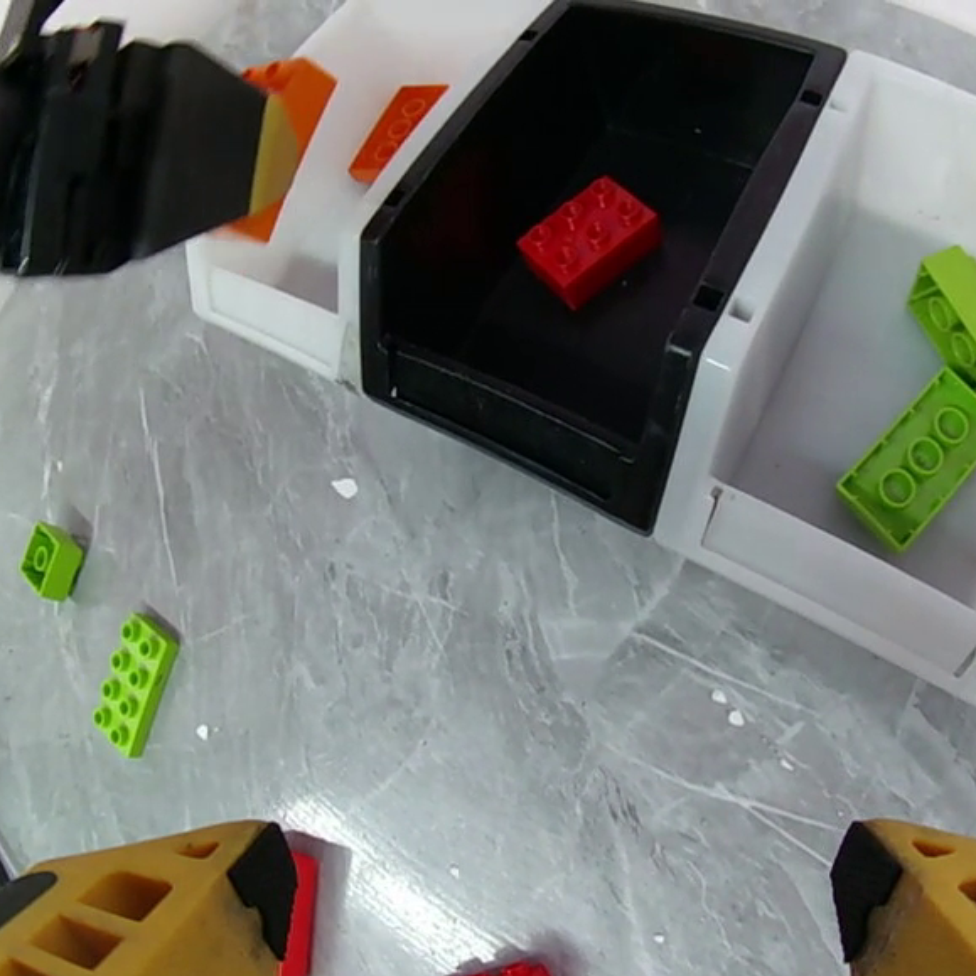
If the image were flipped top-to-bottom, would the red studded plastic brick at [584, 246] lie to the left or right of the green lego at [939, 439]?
left
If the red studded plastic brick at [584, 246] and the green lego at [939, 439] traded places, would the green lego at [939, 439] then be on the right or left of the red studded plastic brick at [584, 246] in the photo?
left
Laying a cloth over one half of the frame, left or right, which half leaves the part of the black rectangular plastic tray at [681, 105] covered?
right
